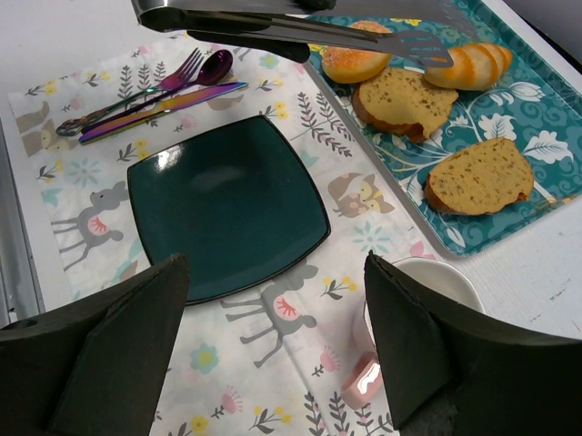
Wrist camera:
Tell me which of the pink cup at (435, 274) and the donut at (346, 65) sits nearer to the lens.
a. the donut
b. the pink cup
b

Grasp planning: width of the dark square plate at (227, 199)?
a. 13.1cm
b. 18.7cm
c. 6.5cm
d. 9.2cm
b

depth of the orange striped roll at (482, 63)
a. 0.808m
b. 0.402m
b

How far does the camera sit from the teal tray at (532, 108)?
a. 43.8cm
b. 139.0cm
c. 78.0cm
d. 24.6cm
a

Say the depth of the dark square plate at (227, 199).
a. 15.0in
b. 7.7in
a

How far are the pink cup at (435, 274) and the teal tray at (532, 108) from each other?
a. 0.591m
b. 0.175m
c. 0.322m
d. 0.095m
c

